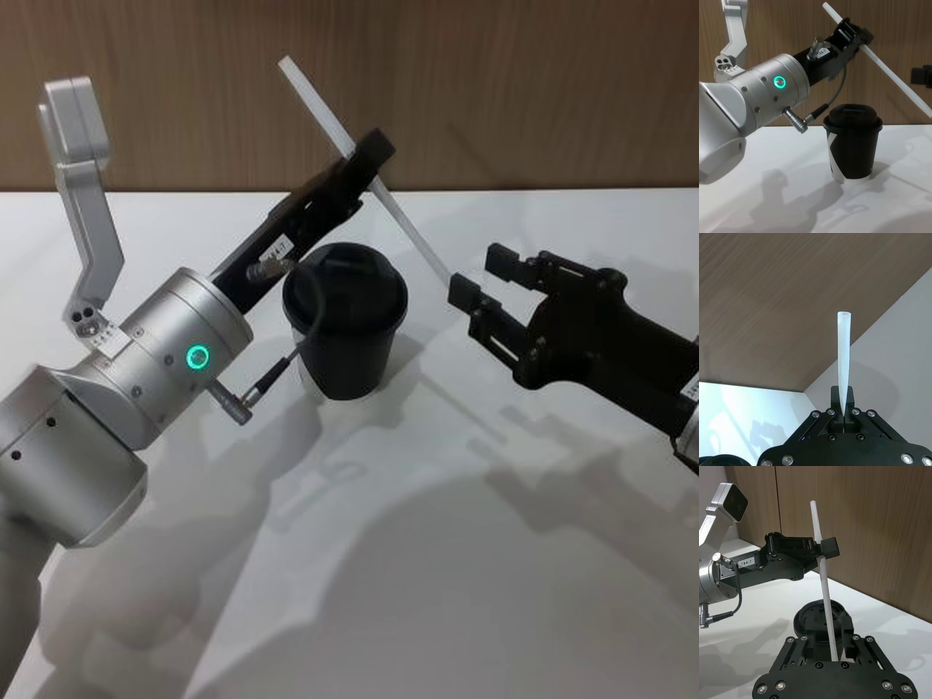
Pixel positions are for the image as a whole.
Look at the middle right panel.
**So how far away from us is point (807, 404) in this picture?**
76.9 cm

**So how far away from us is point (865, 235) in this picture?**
39.0 cm

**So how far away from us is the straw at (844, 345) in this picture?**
14.4 cm

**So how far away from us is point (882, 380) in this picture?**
68.7 cm

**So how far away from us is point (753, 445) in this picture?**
41.3 cm

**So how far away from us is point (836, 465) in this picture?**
11.2 cm

